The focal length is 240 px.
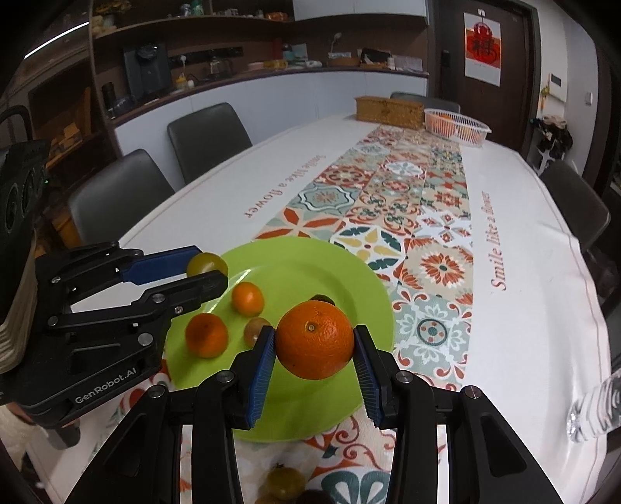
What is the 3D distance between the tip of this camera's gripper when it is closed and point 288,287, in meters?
0.12

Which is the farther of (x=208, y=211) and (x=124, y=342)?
(x=208, y=211)

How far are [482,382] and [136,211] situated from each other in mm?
935

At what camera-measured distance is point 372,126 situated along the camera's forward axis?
2.342 ft

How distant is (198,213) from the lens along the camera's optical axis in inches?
15.26

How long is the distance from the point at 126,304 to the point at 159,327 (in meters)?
0.26

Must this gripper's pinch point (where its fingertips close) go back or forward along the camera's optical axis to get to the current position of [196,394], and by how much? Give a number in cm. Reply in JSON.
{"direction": "back", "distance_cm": 6.6}

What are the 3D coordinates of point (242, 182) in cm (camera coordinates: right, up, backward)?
(-14.7, 17.3, -45.3)

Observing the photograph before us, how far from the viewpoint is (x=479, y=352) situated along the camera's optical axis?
180mm

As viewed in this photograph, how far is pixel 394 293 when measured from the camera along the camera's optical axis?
0.783 ft

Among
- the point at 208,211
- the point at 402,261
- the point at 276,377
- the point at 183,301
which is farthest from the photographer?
the point at 208,211

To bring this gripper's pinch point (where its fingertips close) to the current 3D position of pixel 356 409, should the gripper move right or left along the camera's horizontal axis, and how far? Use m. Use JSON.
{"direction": "right", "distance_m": 0.029}

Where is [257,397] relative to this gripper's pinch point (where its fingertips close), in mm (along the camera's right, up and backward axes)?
(-21, -8, 58)

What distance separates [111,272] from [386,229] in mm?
306

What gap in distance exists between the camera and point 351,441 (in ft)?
0.47

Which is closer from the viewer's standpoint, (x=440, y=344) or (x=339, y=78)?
(x=440, y=344)

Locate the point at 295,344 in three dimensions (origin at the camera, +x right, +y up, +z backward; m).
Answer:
(-0.008, -0.033, -0.098)

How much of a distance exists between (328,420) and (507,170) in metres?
0.75

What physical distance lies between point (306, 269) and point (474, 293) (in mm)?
194

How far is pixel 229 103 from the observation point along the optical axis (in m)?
0.95

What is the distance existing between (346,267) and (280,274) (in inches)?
2.84

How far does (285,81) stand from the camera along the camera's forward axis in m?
1.21

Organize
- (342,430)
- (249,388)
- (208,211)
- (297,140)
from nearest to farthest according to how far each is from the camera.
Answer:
(249,388) < (342,430) < (208,211) < (297,140)

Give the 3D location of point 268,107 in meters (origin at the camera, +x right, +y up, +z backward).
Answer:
(-0.276, 0.959, -1.190)

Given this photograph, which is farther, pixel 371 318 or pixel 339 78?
pixel 339 78

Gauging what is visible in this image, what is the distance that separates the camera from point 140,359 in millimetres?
70

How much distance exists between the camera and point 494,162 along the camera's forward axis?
513mm
